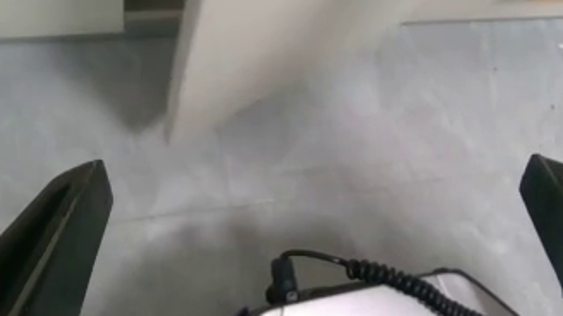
### Q: distance between the surface at (555, 296) and the surface at (93, 119)?
1. 37.4 cm
2. 77.3 cm
2.

### Which of the two, the surface at (443, 301) or the surface at (502, 42), is further from the camera?
1. the surface at (443, 301)
2. the surface at (502, 42)
2.

### How far does the surface at (383, 255) sit from the surface at (409, 129)?
1. 11.6 cm
2. 21.2 cm
2.

